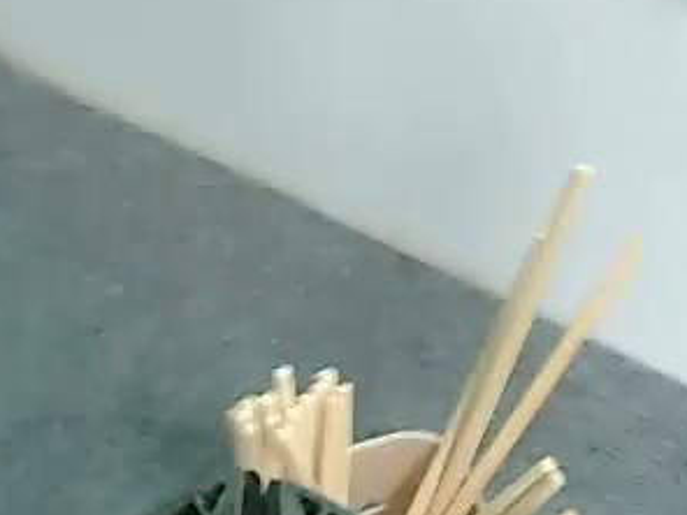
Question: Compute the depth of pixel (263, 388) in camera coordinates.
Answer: Roughly 21.6 in.

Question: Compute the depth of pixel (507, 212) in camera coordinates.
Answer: Roughly 23.0 in.

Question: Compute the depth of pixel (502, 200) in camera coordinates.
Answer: Roughly 22.9 in.

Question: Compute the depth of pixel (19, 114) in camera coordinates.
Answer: Roughly 28.1 in.

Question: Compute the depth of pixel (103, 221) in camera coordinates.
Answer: Roughly 25.1 in.

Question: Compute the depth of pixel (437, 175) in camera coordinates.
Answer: Roughly 23.6 in.

